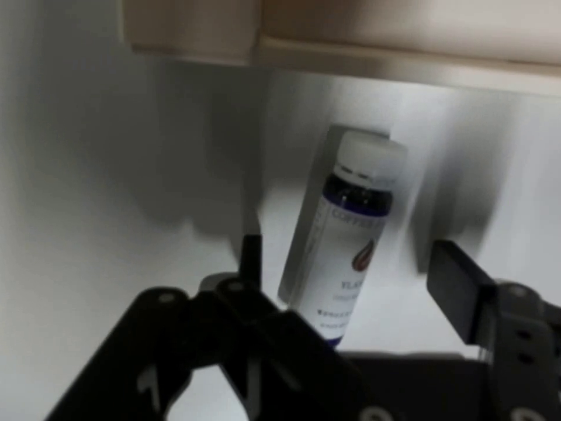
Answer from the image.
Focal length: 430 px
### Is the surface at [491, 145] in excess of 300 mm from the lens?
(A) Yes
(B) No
B

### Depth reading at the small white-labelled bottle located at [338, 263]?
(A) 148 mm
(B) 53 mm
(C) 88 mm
A

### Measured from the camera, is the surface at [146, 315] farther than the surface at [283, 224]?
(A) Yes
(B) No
B

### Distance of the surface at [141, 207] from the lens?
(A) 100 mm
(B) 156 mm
B

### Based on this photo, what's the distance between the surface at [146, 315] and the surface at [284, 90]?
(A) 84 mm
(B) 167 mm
A

